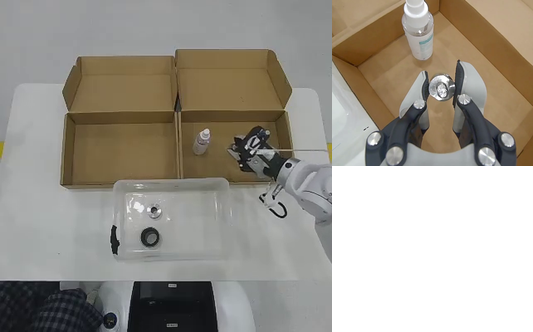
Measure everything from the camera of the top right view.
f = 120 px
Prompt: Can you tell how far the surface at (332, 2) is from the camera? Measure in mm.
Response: Roughly 262 mm.

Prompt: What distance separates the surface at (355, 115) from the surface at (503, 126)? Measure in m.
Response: About 0.221 m, straight-line.

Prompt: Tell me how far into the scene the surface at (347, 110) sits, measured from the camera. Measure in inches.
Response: Maybe 5.1 in.

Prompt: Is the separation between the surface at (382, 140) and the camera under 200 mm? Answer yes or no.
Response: Yes

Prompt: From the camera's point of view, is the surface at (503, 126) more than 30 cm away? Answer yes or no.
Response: No

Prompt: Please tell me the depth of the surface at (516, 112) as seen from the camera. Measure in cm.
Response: The surface at (516, 112) sits about 21.4 cm away.

